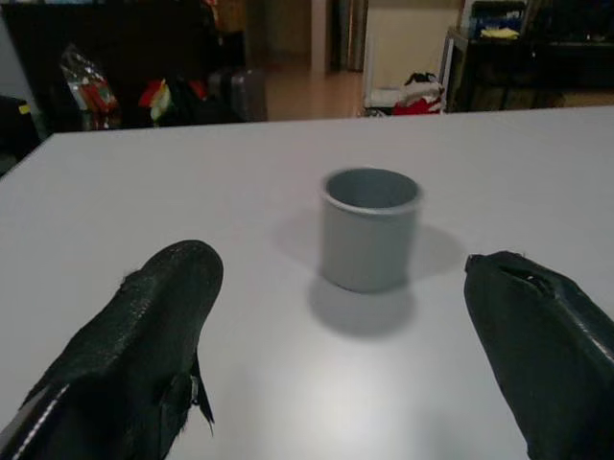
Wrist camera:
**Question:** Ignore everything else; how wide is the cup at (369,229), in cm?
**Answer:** 7.0 centimeters or so.

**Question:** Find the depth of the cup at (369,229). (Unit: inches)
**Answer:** Roughly 10.9 inches from the viewpoint.

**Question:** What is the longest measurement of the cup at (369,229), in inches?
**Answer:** It's 4.0 inches long.

